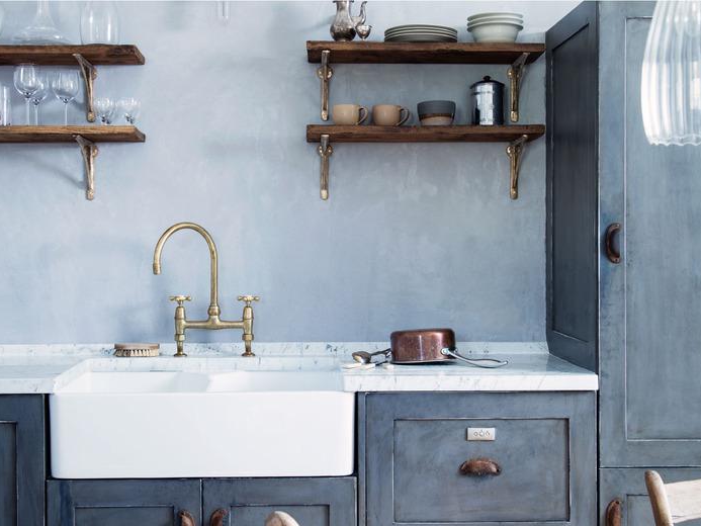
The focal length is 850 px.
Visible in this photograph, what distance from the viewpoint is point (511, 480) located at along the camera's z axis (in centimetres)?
226

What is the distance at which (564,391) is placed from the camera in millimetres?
2268

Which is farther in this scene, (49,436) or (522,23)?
(522,23)

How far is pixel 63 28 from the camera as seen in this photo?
2750mm

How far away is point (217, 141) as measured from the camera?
9.08 feet

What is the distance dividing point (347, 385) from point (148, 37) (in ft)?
4.42

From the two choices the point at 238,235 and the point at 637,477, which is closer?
the point at 637,477

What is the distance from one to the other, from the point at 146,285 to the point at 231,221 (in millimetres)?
350

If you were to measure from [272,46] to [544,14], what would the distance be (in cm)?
91

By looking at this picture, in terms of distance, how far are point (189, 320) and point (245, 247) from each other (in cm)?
30

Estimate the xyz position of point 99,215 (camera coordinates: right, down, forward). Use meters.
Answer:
(-0.82, -0.15, 2.75)

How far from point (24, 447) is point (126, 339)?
63cm

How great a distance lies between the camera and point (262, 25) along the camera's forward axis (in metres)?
2.77

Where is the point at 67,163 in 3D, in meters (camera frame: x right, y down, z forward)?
(-0.92, -0.33, 2.75)

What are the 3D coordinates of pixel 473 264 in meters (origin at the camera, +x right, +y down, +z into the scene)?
(0.41, 0.01, 2.81)

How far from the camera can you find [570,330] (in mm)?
2546

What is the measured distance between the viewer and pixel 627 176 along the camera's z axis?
7.52 feet

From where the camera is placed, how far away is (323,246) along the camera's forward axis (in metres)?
2.79

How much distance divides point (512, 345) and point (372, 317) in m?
0.47

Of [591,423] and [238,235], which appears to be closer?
[591,423]

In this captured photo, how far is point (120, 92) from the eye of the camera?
275cm
